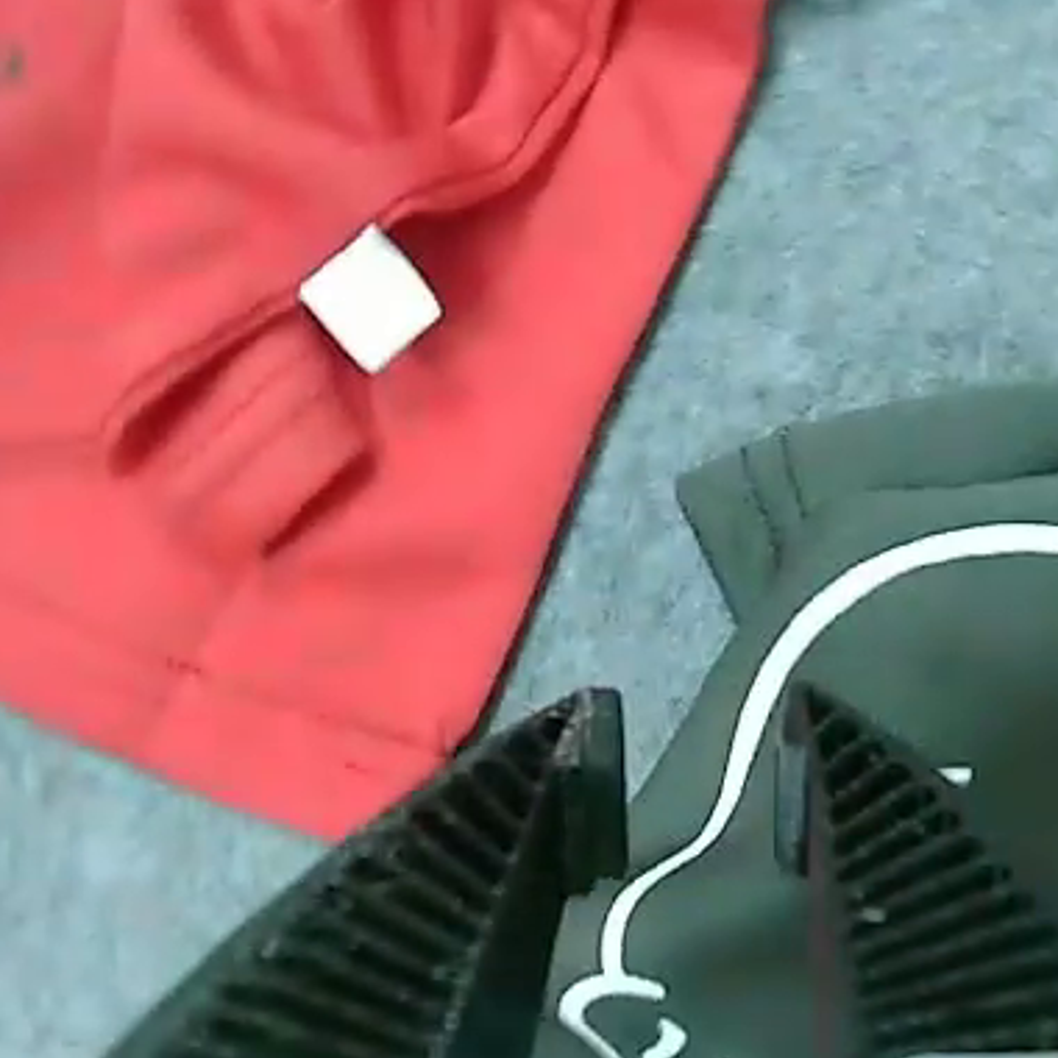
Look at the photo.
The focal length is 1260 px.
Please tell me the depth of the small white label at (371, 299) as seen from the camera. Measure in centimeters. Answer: Roughly 18.7 centimeters.
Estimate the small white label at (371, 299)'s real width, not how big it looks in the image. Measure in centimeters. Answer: Roughly 1.6 centimeters.
